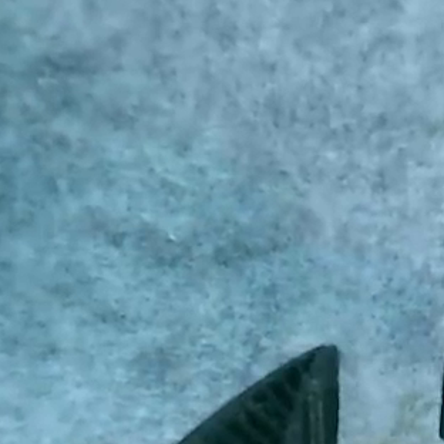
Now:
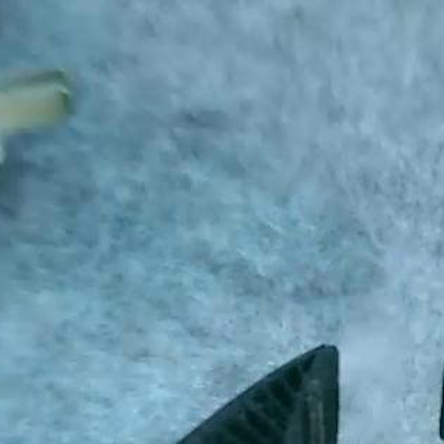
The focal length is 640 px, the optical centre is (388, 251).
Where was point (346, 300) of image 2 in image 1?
[279, 256]
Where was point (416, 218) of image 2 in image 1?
[347, 146]
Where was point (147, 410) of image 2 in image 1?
[66, 414]
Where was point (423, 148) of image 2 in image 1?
[342, 60]
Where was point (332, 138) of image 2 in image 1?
[228, 63]
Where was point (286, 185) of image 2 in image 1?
[184, 128]
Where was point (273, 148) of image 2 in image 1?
[160, 85]
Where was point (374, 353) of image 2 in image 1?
[325, 314]
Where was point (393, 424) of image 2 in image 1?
[361, 394]
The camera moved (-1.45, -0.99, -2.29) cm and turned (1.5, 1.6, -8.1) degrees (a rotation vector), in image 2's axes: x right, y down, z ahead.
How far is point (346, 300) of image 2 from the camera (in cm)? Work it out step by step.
In image 1: (279, 256)
Lens distortion: small
With the camera's turn undone = (279, 256) rotated by (-1.5, -1.6, 8.1) degrees = (260, 256)
Parallax in x = 260 - 346 = -86 px
Pixels from centre = 260 - 388 = -128 px
Depth = (focal length · move right - pixels from centre · move ahead) / parallax = (640 · (-1.45) - (-128) · (-2.29)) / (-86) = (-928 - 293.12) / (-86) = -1221.12 / (-86) = 14.2 cm
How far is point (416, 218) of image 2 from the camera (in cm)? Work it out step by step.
In image 1: (347, 146)
Lens distortion: small
With the camera's turn undone = (347, 146) rotated by (-1.5, -1.6, 8.1) degrees = (343, 157)
Parallax in x = 343 - 416 = -73 px
Pixels from centre = 343 - 388 = -45 px
Depth = (focal length · move right - pixels from centre · move ahead) / parallax = (640 · (-1.45) - (-45) · (-2.29)) / (-73) = (-928 - 103.05) / (-73) = -1031.05 / (-73) = 14.1 cm
